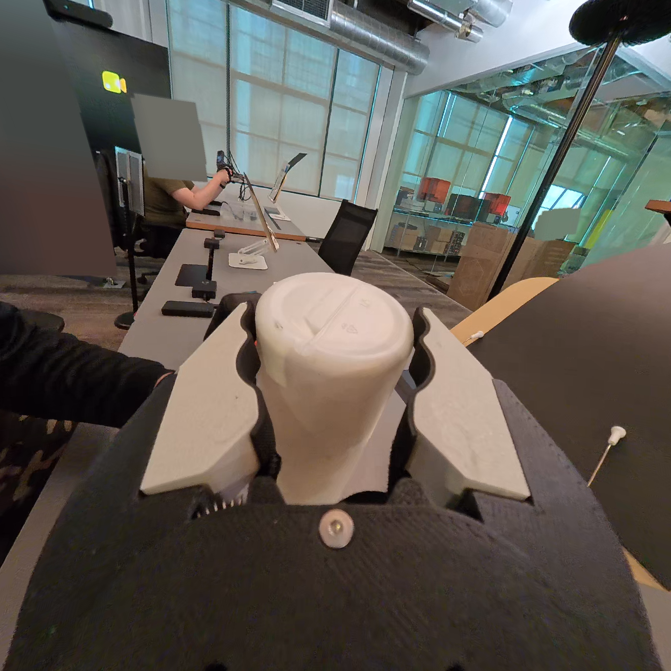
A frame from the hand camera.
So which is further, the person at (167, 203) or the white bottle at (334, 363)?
I'd go with the person.
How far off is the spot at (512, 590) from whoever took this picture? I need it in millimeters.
It's roughly 43 mm from the lens.
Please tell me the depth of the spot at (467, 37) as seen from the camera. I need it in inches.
125.1 in from the camera.
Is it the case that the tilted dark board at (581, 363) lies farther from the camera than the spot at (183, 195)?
no
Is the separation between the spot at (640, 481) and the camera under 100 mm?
no
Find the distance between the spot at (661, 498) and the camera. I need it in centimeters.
That's 23.7 cm.
